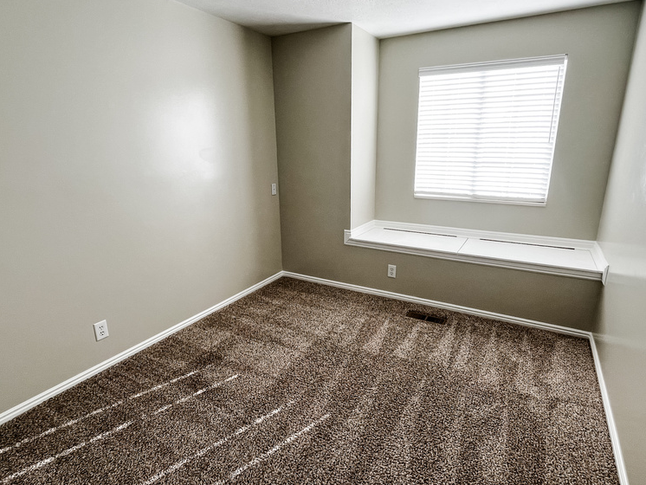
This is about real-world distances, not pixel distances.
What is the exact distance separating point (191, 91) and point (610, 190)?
126 inches

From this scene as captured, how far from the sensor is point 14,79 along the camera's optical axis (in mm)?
1775

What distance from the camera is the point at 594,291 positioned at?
2505mm

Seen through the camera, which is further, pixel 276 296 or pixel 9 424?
pixel 276 296

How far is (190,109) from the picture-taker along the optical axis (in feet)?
8.76

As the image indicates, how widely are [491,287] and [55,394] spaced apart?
10.2 ft

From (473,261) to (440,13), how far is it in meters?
1.94

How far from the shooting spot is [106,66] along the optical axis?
213cm

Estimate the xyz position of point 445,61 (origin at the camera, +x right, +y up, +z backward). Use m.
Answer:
(1.10, 1.61, -3.15)

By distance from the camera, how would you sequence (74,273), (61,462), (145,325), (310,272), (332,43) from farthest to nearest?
1. (310,272)
2. (332,43)
3. (145,325)
4. (74,273)
5. (61,462)

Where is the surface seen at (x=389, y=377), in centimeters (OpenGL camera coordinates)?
(43, -87, -224)

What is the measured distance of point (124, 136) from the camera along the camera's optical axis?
228 cm

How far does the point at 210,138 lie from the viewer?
9.42 ft

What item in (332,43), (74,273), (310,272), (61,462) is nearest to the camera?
(61,462)

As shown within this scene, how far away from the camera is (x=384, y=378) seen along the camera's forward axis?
223cm

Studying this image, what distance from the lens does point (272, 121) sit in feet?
11.5

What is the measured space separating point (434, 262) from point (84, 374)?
270 cm

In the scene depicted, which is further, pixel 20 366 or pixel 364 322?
pixel 364 322

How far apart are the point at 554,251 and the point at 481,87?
154 cm

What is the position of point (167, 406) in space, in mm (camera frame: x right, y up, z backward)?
(-892, -947, -2022)

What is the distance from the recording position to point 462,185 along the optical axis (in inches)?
131

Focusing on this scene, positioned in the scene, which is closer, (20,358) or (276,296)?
(20,358)

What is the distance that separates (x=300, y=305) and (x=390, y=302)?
32.9 inches
